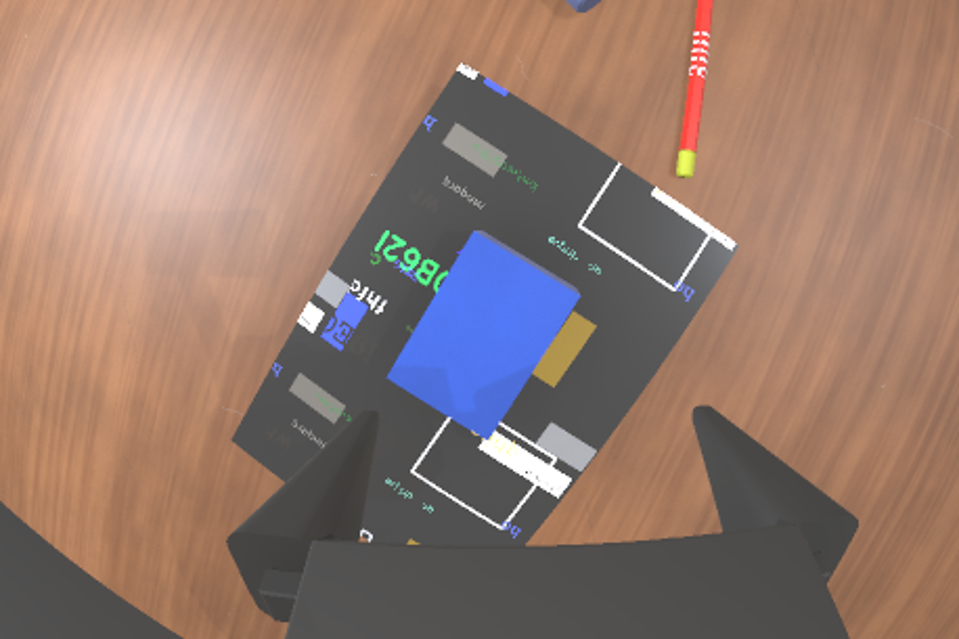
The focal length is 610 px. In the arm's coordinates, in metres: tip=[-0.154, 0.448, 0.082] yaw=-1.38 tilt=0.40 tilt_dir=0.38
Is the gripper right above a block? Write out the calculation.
Block: at (484, 334)
Spot straight below the gripper: (543, 344)
Offset right in the image: about -0.021 m
Offset up in the image: about 0.009 m
Image right, in the arm's axes = (cos(yaw), sin(yaw)) = (cos(-1.38), sin(-1.38)) = (0.190, -0.982)
Image up, in the arm's axes = (-sin(yaw), cos(yaw)) = (0.982, 0.190)
Move = offset right * image right + offset up * image up = -0.021 * (0.190, -0.982) + 0.009 * (0.982, 0.190) = (0.005, 0.022) m
New position = tip + move = (-0.154, 0.448) + (0.005, 0.022) = (-0.149, 0.470) m
Length of the move = sqrt(0.005^2 + 0.022^2) = 0.023 m
Lined up (within 0.02 m)? 0.023 >= 0.02, so no
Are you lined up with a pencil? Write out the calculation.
Pencil: at (698, 63)
Spot straight below the gripper: (543, 344)
Offset right in the image: about 0.072 m
Offset up in the image: about 0.121 m
Image right, in the arm's axes = (cos(yaw), sin(yaw)) = (cos(-1.38), sin(-1.38)) = (0.190, -0.982)
Image up, in the arm's axes = (-sin(yaw), cos(yaw)) = (0.982, 0.190)
Move = offset right * image right + offset up * image up = 0.072 * (0.190, -0.982) + 0.121 * (0.982, 0.190) = (0.133, -0.048) m
New position = tip + move = (-0.154, 0.448) + (0.133, -0.048) = (-0.021, 0.400) m
Length of the move = sqrt(0.133^2 + (-0.048)^2) = 0.141 m
Lined up (within 0.02 m)? 0.141 >= 0.02, so no
